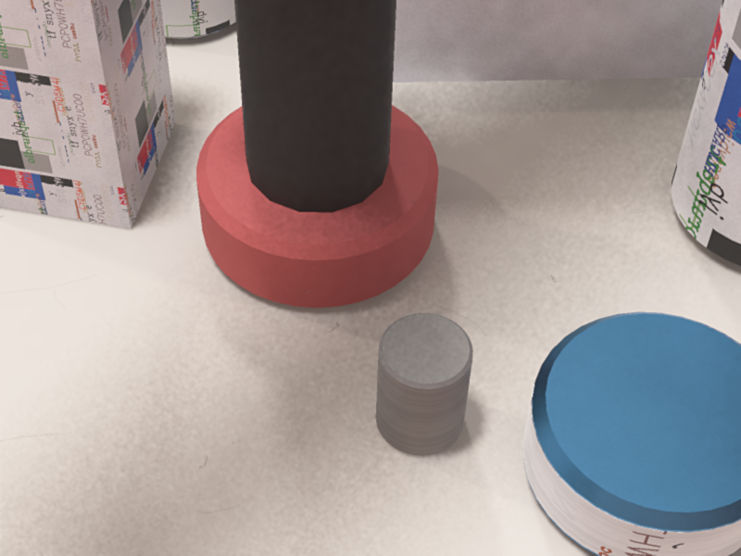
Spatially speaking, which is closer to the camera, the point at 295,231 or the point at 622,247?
the point at 295,231

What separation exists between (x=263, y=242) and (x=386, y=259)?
0.046 m

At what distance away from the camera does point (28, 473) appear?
0.445m

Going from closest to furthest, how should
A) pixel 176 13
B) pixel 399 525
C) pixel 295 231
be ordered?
1. pixel 399 525
2. pixel 295 231
3. pixel 176 13

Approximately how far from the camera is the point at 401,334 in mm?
434

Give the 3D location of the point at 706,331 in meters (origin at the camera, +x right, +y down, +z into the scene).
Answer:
(0.114, 0.018, 0.446)

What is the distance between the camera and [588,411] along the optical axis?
0.424 metres

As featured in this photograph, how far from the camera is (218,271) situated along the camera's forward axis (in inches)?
19.83

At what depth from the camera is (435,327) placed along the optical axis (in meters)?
0.436

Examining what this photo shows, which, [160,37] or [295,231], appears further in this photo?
[160,37]

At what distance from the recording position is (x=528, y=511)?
44.0cm

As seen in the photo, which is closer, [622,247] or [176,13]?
[622,247]

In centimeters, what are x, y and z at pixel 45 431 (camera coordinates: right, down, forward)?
(-11.2, 5.3, 45.6)

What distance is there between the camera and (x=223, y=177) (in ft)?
1.599

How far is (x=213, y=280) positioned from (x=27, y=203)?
0.270 ft

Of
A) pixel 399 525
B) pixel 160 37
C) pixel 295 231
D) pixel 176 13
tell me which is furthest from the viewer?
pixel 176 13

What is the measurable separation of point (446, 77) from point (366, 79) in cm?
14.4

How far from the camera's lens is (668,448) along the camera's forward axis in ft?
1.364

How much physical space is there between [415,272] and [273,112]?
0.095 m

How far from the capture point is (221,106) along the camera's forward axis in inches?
22.15

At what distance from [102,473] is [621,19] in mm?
284

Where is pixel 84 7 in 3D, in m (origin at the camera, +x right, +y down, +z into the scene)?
(-0.094, -0.089, 0.433)

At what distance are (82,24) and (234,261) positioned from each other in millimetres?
102
